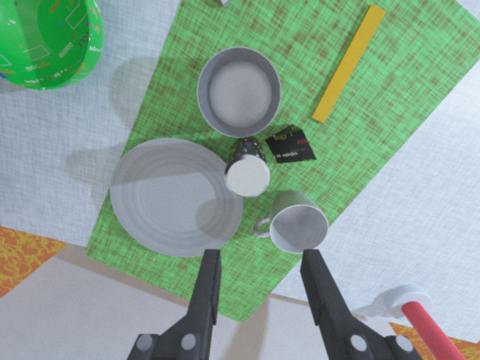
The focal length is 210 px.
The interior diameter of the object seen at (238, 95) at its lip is 4.1 in.
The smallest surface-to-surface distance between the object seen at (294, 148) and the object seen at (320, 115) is 1.1 in.
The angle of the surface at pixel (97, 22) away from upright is 8 deg.
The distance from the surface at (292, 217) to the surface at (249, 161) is 8.6 in.
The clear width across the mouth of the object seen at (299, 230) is 3.5 in.
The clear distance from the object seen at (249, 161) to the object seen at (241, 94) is 0.4 in.
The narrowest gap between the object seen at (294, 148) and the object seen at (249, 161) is 0.4 in.
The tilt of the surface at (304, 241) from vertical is 5 deg.
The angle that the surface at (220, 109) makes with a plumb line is 90 deg.
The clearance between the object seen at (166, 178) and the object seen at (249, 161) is 0.4 in.
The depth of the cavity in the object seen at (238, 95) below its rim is 2.8 in.
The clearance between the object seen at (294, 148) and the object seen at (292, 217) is 2.1 in.
